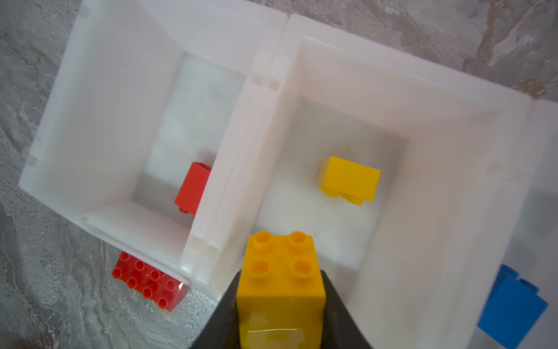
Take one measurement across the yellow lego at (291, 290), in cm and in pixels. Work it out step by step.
Physical span ≈ 3.2 cm
Endpoints: (237, 290), (324, 290)
Span in pixels = 324 - 237 = 87 px
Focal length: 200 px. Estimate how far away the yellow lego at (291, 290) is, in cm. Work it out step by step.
Depth = focal length * physical span / span in pixels = 200 * 3.2 / 87 = 7.4 cm
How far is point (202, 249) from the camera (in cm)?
10.4
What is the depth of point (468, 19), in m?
0.166
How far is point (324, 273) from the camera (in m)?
0.089
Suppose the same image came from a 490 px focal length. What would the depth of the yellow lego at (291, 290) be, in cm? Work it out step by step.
Depth = focal length * physical span / span in pixels = 490 * 3.2 / 87 = 18.0 cm
